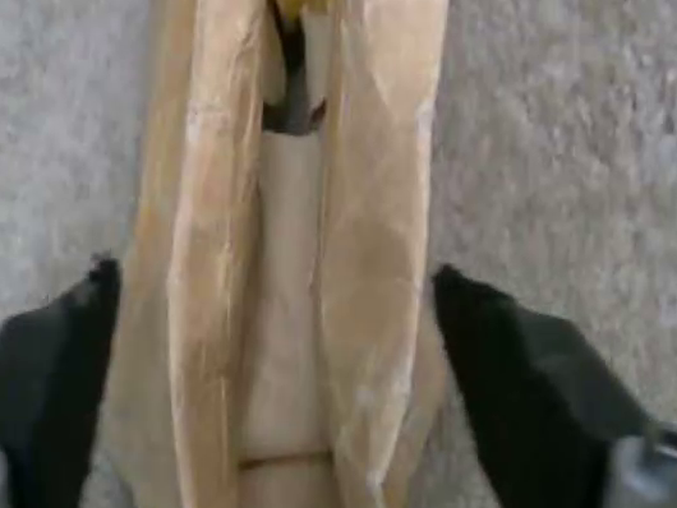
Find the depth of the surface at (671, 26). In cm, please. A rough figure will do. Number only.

18

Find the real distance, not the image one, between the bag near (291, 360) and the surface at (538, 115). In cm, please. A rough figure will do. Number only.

9

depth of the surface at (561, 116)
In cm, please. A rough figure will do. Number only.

17

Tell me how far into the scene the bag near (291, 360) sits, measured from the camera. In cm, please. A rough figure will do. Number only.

13

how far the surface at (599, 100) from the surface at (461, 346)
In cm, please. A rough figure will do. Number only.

8

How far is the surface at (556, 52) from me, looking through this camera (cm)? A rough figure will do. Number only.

18

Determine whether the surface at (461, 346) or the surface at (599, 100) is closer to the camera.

surface at (461, 346)

